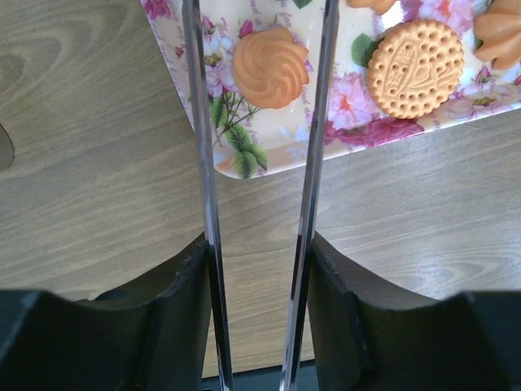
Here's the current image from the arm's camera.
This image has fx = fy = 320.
Q1. After exchanging the two side halves of this picture, would the right half contain the round biscuit?
(A) yes (B) no
A1. B

Q2. Looking through the camera, which side of the round biscuit does the orange swirl cookie not sit on, right or left?
(A) left (B) right
A2. B

